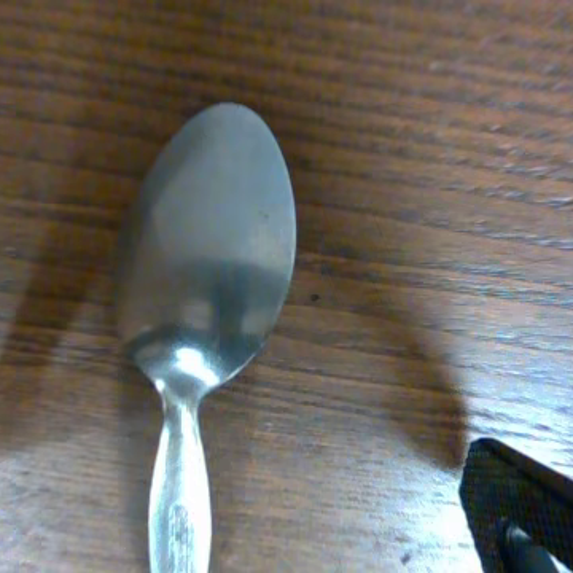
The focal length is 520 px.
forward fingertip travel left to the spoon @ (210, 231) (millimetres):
8
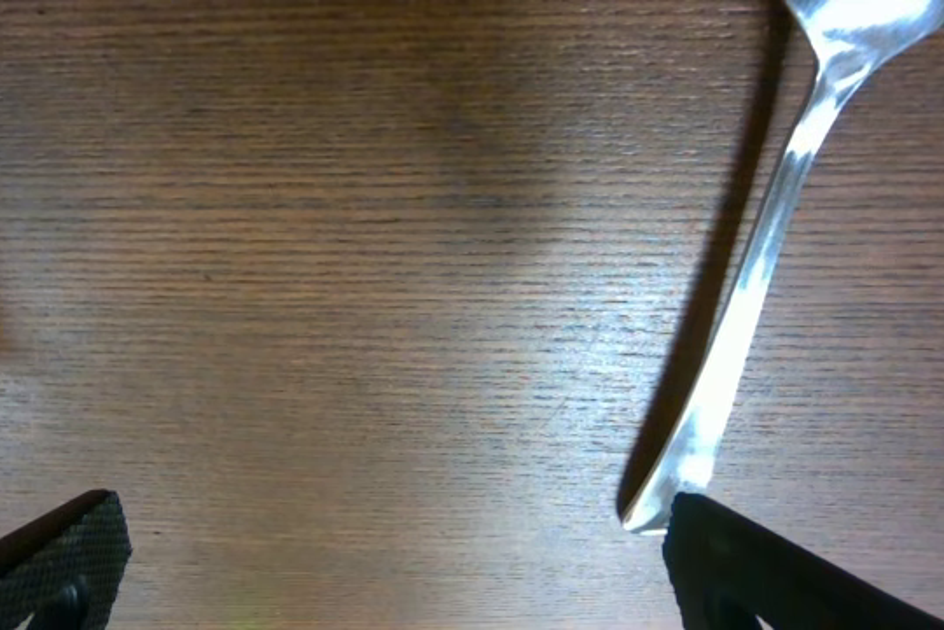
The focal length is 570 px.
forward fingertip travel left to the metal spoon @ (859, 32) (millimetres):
36
